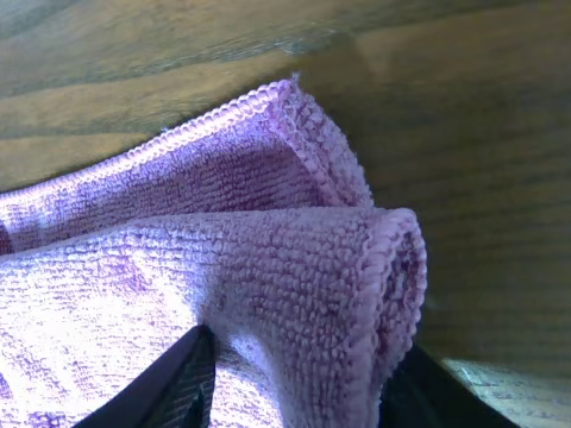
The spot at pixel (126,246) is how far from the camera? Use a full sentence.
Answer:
The photo places the spot at pixel (126,246) at a depth of 9.8 centimeters.
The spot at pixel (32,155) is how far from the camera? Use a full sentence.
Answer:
The photo places the spot at pixel (32,155) at a depth of 13.4 centimeters.
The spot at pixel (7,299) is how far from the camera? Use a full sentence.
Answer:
The photo places the spot at pixel (7,299) at a depth of 12.5 centimeters.
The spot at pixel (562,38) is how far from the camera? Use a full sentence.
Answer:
The photo places the spot at pixel (562,38) at a depth of 7.1 centimeters.
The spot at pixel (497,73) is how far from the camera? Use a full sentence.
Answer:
The photo places the spot at pixel (497,73) at a depth of 7.7 centimeters.
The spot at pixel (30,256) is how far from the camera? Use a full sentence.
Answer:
The photo places the spot at pixel (30,256) at a depth of 12.2 centimeters.
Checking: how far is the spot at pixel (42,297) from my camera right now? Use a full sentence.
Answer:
Seen from the camera, the spot at pixel (42,297) lies at a depth of 11.8 centimeters.
